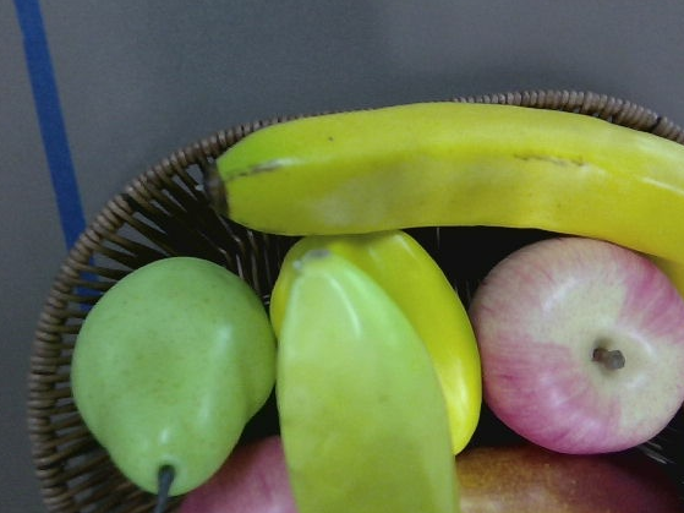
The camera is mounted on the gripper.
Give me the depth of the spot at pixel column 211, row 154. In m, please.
From the viewpoint of this photo, the spot at pixel column 211, row 154 is 0.214 m away.
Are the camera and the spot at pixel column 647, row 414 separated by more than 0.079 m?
yes
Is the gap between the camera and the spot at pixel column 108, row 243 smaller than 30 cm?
yes
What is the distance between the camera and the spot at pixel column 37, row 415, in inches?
The range from the camera to the spot at pixel column 37, row 415 is 8.4 in.
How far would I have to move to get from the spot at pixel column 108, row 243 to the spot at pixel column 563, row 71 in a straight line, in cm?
The straight-line distance between the spot at pixel column 108, row 243 and the spot at pixel column 563, row 71 is 21.7 cm.
